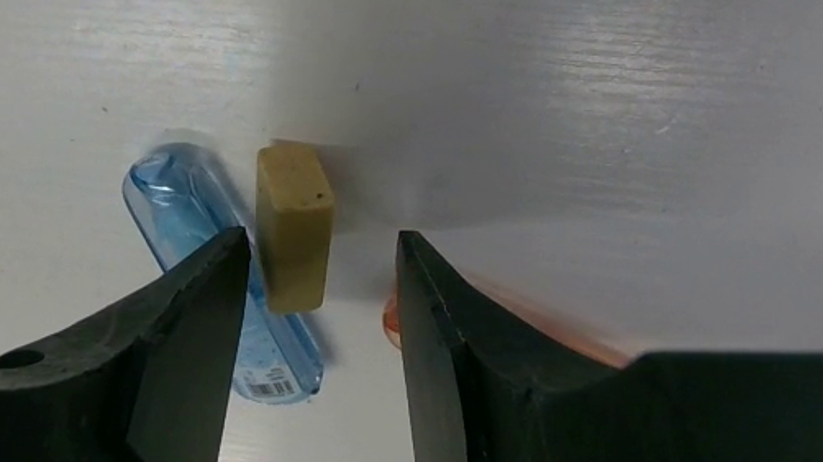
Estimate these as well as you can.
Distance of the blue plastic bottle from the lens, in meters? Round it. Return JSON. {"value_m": 0.15}
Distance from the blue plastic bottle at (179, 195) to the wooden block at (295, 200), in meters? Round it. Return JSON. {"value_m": 0.03}
